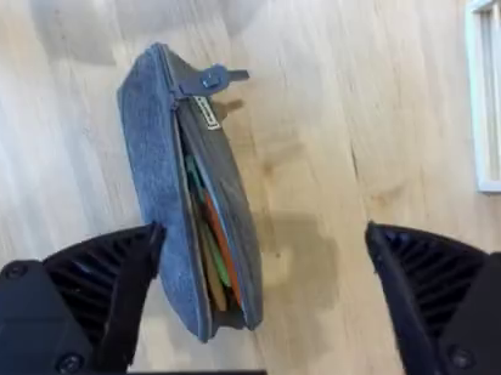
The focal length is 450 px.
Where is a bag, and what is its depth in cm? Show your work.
Pixel: (192, 200)
Endpoints: (180, 58), (200, 340)
Apparent size = sqrt((200 - 180)^2 + (340 - 58)^2) = 283 px
Real size: about 21.7 cm
Distance from the camera = focal length * real size / apparent size = 450 * 21.7 / 283 = 34.5 cm
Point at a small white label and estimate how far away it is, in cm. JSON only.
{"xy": [206, 109], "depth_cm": 34.1}
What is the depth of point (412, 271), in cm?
15.6
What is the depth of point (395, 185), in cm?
43.8
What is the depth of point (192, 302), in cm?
33.5
